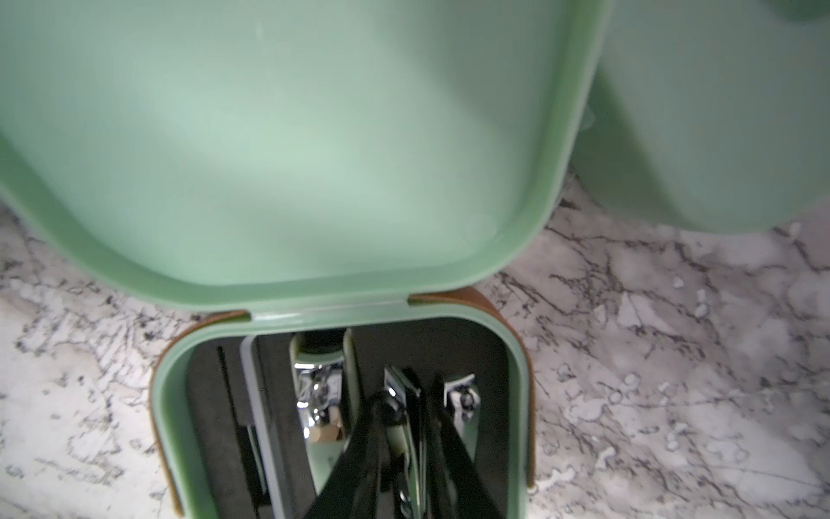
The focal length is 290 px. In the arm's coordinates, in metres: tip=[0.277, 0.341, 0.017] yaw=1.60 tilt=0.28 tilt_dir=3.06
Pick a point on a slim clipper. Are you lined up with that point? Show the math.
Slim clipper: at (398, 386)
Where the gripper would land: (406, 402)
Gap right in the image ≈ -0.003 m
Gap up in the image ≈ 0.014 m
Image right, in the arm's axes = (cos(yaw), sin(yaw)) = (cos(1.60), sin(1.60)) = (-0.029, 1.000)
Image up, in the arm's axes = (-sin(yaw), cos(yaw)) = (-1.000, -0.029)
Move = gap right × image right + gap up × image up = -0.003 × (-0.029, 1.000) + 0.014 × (-1.000, -0.029) = (-0.014, -0.003) m
Goal = tip + move = (0.277, 0.341) + (-0.014, -0.003) = (0.263, 0.338) m
Length of the move = √((-0.014)² + (-0.003)²) = 0.014 m
Lined up (within 0.02 m)? 0.014 < 0.02, so yes
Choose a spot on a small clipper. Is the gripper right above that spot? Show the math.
Small clipper: at (463, 405)
Where the gripper would land: (406, 402)
Gap right in the image ≈ 0.018 m
Gap up in the image ≈ 0.005 m
Image right, in the arm's axes = (cos(yaw), sin(yaw)) = (cos(1.60), sin(1.60)) = (-0.029, 1.000)
Image up, in the arm's axes = (-sin(yaw), cos(yaw)) = (-1.000, -0.029)
Move = gap right × image right + gap up × image up = 0.018 × (-0.029, 1.000) + 0.005 × (-1.000, -0.029) = (-0.006, 0.018) m
Goal = tip + move = (0.277, 0.341) + (-0.006, 0.018) = (0.271, 0.359) m
Length of the move = √((-0.006)² + 0.018²) = 0.019 m
Lined up (within 0.02 m)? 0.019 < 0.02, so yes
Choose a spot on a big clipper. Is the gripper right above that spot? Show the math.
Big clipper: at (320, 405)
Where the gripper would land: (406, 402)
Gap right in the image ≈ -0.026 m
Gap up in the image ≈ 0.010 m
Image right, in the arm's axes = (cos(yaw), sin(yaw)) = (cos(1.60), sin(1.60)) = (-0.029, 1.000)
Image up, in the arm's axes = (-sin(yaw), cos(yaw)) = (-1.000, -0.029)
Move = gap right × image right + gap up × image up = -0.026 × (-0.029, 1.000) + 0.010 × (-1.000, -0.029) = (-0.009, -0.026) m
Goal = tip + move = (0.277, 0.341) + (-0.009, -0.026) = (0.268, 0.315) m
Length of the move = √((-0.009)² + (-0.026)²) = 0.028 m
Lined up (within 0.02 m)? 0.028 ≥ 0.02, so no
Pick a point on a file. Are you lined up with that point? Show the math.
File: at (258, 405)
Where the gripper would land: (406, 402)
Gap right in the image ≈ -0.045 m
Gap up in the image ≈ 0.008 m
Image right, in the arm's axes = (cos(yaw), sin(yaw)) = (cos(1.60), sin(1.60)) = (-0.029, 1.000)
Image up, in the arm's axes = (-sin(yaw), cos(yaw)) = (-1.000, -0.029)
Move = gap right × image right + gap up × image up = -0.045 × (-0.029, 1.000) + 0.008 × (-1.000, -0.029) = (-0.007, -0.045) m
Goal = tip + move = (0.277, 0.341) + (-0.007, -0.045) = (0.270, 0.296) m
Length of the move = √((-0.007)² + (-0.045)²) = 0.046 m
Lined up (within 0.02 m)? 0.046 ≥ 0.02, so no
